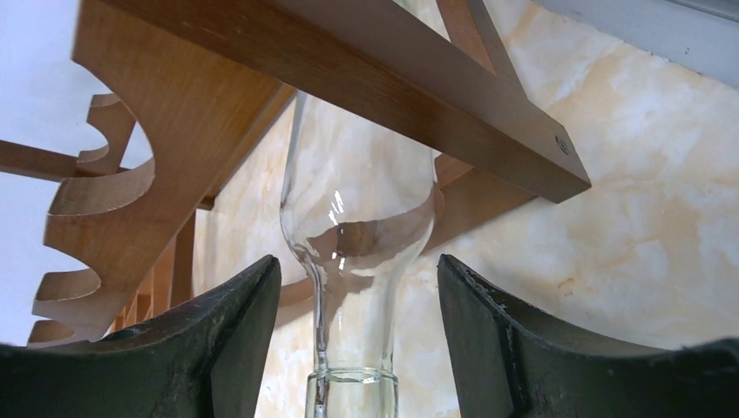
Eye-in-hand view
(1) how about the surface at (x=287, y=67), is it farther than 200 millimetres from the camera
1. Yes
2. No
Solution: 2
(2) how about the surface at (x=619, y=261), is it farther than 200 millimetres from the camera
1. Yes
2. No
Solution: 2
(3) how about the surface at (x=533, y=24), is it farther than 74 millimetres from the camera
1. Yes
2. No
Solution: 1
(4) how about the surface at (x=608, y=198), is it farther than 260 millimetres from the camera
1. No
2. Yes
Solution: 1
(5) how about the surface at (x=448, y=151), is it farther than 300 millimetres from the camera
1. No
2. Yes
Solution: 1
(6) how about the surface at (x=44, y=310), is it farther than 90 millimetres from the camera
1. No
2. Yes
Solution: 2
